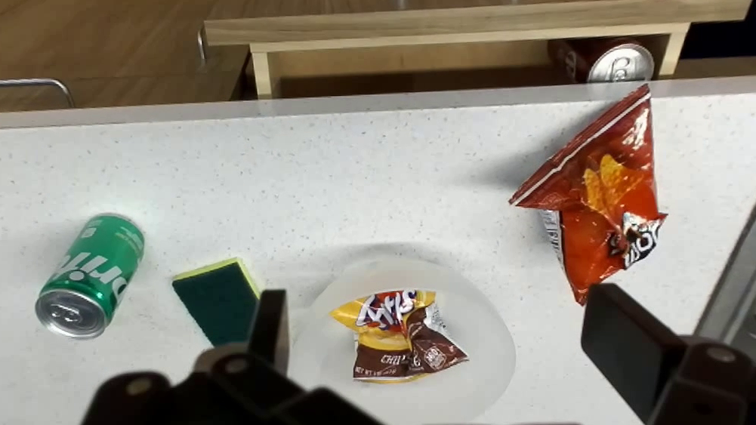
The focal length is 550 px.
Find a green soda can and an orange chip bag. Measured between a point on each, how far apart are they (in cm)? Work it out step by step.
Green soda can: at (93, 275), depth ≈ 43.0 cm
Orange chip bag: at (606, 198), depth ≈ 41.6 cm
Gap across the image ≈ 39.7 cm
Depth gap = 43.0 - 41.6 = 1.4 cm
Distance = √(gap across the image² + depth gap²) = √(39.7² + 1.4²) = 39.7 cm
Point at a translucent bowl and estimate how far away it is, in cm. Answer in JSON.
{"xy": [486, 365], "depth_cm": 52.1}
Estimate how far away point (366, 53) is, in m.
0.562
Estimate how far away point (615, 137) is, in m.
0.413
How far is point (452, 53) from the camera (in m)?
0.561
